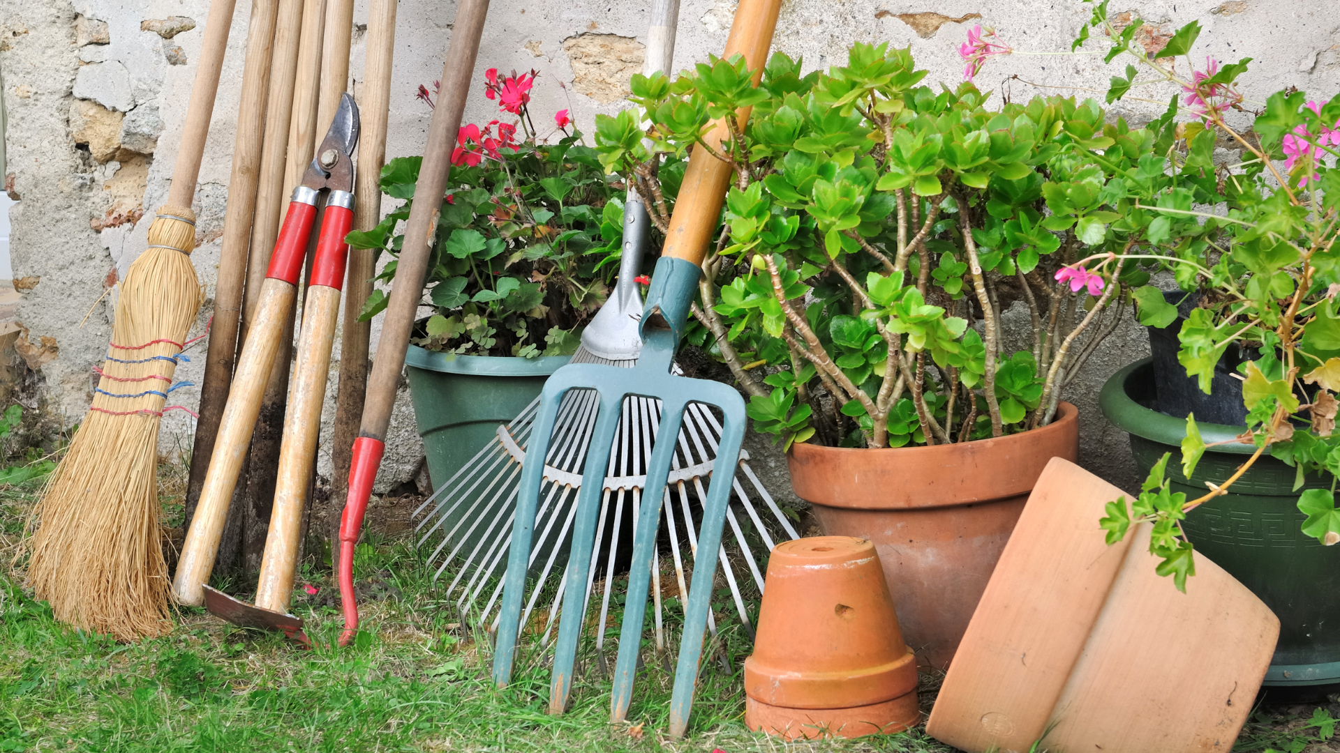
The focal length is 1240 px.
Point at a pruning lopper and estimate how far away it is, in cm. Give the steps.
Pixel: (301, 388)
Opposite edges: (229, 620), (346, 94)
Apparent span = sqrt((346 - 229)**2 + (620 - 94)**2) = 539 px
True span ~ 55.4 cm
Distance = focal length * true span / apparent span = 1240 * 55.4 / 539 = 127.5 cm
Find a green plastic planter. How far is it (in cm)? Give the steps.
Pixel: (469, 401)
Opposite edges: (419, 433), (564, 355)
Apparent span = sqrt((564 - 419)**2 + (433 - 355)**2) = 165 px
True span ~ 18.1 cm
Distance = focal length * true span / apparent span = 1240 * 18.1 / 165 = 136.0 cm
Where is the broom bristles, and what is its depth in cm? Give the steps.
Pixel: (121, 456)
Opposite edges: (84, 629), (173, 206)
Apparent span = sqrt((173 - 84)**2 + (629 - 206)**2) = 432 px
True span ~ 43.9 cm
Distance = focal length * true span / apparent span = 1240 * 43.9 / 432 = 126.0 cm
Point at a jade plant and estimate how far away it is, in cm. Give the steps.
Pixel: (894, 240)
Opposite edges: (601, 160), (1127, 305)
Apparent span = sqrt((1127 - 601)**2 + (305 - 160)**2) = 546 px
True span ~ 48.1 cm
Distance = focal length * true span / apparent span = 1240 * 48.1 / 546 = 109.2 cm
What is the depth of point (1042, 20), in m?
1.390
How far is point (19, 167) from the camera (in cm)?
163.2
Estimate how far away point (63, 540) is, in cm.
124.0
